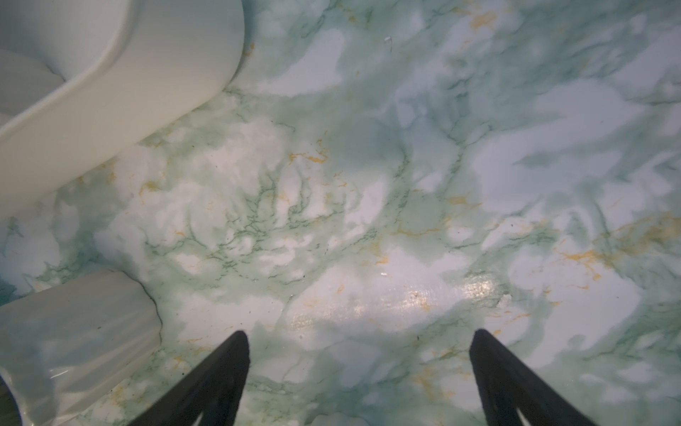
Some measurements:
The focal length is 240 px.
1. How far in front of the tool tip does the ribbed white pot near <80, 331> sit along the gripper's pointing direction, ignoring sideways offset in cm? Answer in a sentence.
For the fingertips to be even with the ribbed white pot near <80, 331>, the arm must advance 5 cm.
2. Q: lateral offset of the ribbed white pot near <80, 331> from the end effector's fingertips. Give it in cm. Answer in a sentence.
The side-to-side move that centers the gripper on the ribbed white pot near <80, 331> is 20 cm left.
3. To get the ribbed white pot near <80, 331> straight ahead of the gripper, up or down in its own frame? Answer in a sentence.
In the gripper's own frame, pointing straight at the ribbed white pot near <80, 331> requires the gripper to move down.
